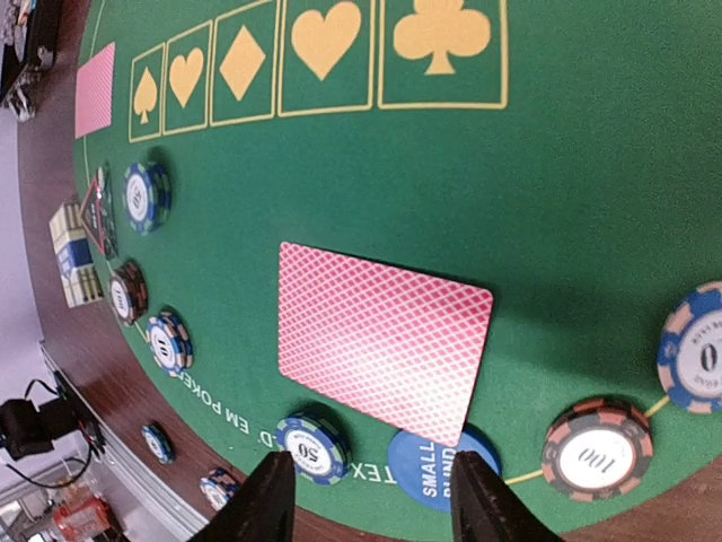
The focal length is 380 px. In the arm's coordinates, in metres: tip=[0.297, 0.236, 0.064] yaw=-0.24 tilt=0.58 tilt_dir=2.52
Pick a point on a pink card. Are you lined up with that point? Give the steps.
Pink card: pixel (385, 339)
Going straight down, the gripper lands at: (439, 395)
Error right in the picture ≈ -0.022 m
Error up in the picture ≈ 0.018 m
Picture right, in the arm's axes = (cos(yaw), sin(yaw)) = (cos(-0.24), sin(-0.24)) = (0.971, -0.238)
Picture up, in the arm's axes = (-sin(yaw), cos(yaw)) = (0.238, 0.971)
Move = error right * picture right + error up * picture up = -0.022 * (0.971, -0.238) + 0.018 * (0.238, 0.971) = (-0.017, 0.023) m
Target = tip + move = (0.297, 0.236) + (-0.017, 0.023) = (0.280, 0.259) m
Distance to move = sqrt((-0.017)^2 + 0.023^2) = 0.029 m
Lined up (within 0.02 m)? 0.029 >= 0.02, so no
